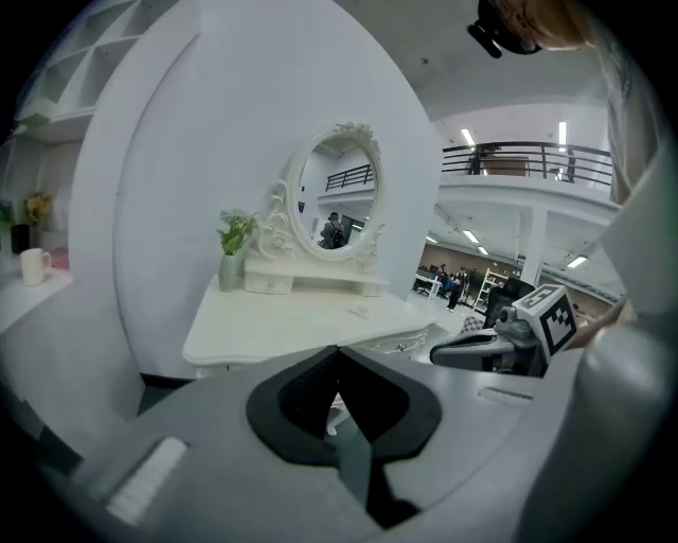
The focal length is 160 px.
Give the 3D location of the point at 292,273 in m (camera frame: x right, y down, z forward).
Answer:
(-0.188, 0.019, 0.625)

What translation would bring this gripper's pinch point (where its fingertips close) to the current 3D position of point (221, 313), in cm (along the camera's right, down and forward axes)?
(-33.7, 7.2, 26.9)

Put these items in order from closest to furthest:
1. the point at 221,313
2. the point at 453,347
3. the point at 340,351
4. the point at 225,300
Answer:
the point at 340,351 < the point at 453,347 < the point at 221,313 < the point at 225,300

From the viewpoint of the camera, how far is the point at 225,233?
44.1 centimetres

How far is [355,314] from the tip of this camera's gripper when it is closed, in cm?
52.4

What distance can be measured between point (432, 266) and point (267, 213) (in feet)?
19.75

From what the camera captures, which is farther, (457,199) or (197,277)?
(457,199)

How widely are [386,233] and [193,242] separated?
40.67 inches

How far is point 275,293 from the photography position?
1.935 feet

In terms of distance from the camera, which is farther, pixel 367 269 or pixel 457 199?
pixel 457 199

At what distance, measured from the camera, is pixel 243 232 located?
0.48 meters

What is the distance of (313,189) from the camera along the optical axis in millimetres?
707

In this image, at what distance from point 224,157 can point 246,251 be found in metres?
0.41

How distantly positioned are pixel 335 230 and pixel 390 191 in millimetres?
454

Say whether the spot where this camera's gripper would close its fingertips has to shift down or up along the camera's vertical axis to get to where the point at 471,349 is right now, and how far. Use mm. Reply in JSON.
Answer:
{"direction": "down", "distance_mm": 47}

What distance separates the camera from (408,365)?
75 millimetres

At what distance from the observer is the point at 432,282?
5.14 metres

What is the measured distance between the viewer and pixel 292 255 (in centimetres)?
71.4

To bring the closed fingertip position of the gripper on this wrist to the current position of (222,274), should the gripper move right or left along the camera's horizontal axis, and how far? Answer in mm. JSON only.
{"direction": "left", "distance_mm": 398}

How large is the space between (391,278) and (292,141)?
41.02 inches

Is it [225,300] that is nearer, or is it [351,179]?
[225,300]

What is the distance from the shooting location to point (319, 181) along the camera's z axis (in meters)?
0.71

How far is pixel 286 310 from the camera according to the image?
510 mm

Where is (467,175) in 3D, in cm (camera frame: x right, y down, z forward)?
(249.9, -182.1, 237.7)

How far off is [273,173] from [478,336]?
2.717 ft

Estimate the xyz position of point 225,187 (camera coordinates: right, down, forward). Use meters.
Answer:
(-0.467, -0.331, 0.529)

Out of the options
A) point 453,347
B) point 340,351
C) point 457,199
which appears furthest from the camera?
point 457,199
